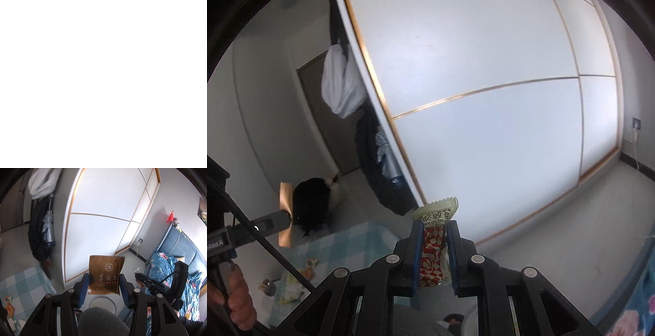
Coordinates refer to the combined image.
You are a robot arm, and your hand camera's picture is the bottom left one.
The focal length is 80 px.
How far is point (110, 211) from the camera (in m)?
0.494
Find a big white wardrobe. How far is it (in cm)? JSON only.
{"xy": [103, 206], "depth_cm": 41.4}
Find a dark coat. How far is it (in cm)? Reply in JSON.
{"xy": [37, 235], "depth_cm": 35.9}
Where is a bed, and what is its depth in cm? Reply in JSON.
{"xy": [164, 266], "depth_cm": 64.2}
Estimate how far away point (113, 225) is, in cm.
64.6
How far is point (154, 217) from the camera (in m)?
1.163
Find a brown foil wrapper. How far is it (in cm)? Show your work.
Pixel: (105, 275)
Edges: (105, 294), (107, 255)
Size in the image = √((107 - 105)² + (294 - 255)²) = 39 px
Physical size ≈ 6.1 cm
Distance from the camera = focal length · physical size / size in the image = 80 · 6.1 / 39 = 12.5 cm
